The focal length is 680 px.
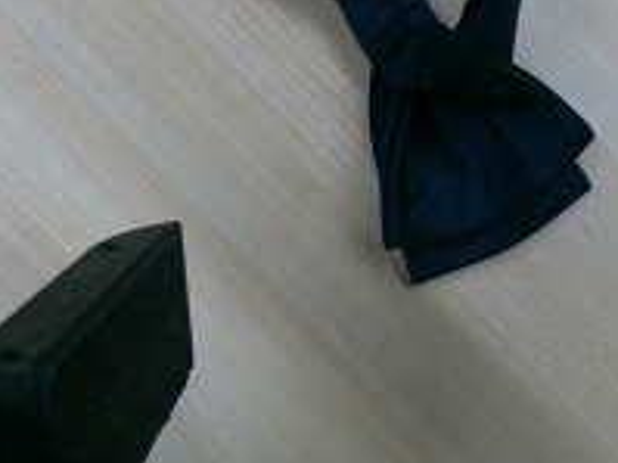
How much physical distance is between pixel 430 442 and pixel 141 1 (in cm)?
12.3

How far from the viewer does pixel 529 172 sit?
0.152 m

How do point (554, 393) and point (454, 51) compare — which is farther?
point (554, 393)

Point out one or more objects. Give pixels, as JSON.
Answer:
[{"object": "bow tie", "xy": [445, 107]}]

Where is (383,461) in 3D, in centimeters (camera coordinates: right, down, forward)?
(1.8, 5.5, 16.2)

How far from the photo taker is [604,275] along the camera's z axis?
160mm

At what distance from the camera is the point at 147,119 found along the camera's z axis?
0.159 meters

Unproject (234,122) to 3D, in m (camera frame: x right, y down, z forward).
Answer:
(-0.017, -0.025, 0.159)

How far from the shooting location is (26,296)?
16.0 centimetres

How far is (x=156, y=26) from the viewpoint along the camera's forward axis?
158mm

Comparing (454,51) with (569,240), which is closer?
(454,51)

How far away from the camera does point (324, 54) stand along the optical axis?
15.8 cm

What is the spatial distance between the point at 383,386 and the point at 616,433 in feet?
0.199

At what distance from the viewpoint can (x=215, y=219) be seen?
16.0 centimetres

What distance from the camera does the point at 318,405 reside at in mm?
161

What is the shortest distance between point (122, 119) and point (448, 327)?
3.53 inches

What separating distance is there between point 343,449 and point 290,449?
0.012m
